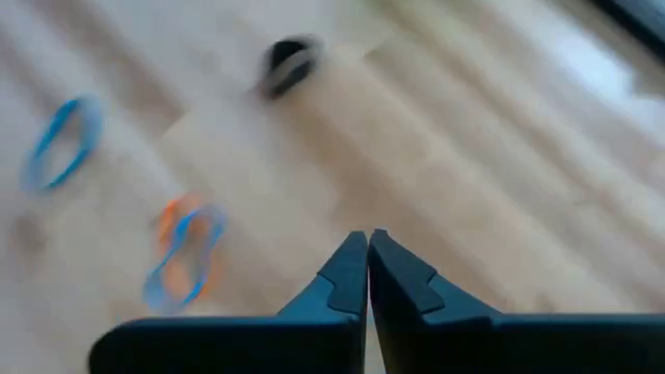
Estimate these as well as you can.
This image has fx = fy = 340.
Prompt: Say the depth of the surface at column 209, row 313.
Response: 24.5 centimetres.

Prompt: Say how far the surface at column 490, row 243 is from the surface at column 209, row 313.
Response: 21.8 centimetres.

Prompt: Depth reading at the surface at column 280, row 305?
Response: 24.7 centimetres.

Prompt: How far off is the surface at column 320, row 108 from the surface at column 405, row 138?
Response: 7.3 centimetres.

Prompt: Can you tell how far the surface at column 405, row 138 is from the camera?
Response: 27.3 centimetres.

Prompt: Roughly how far is the surface at column 496, row 70 from the surface at column 509, row 133 in the actual scene?
Response: 5.7 centimetres.

Prompt: How far away from the viewer does the surface at column 320, row 108 sit?
Response: 27.6 centimetres.

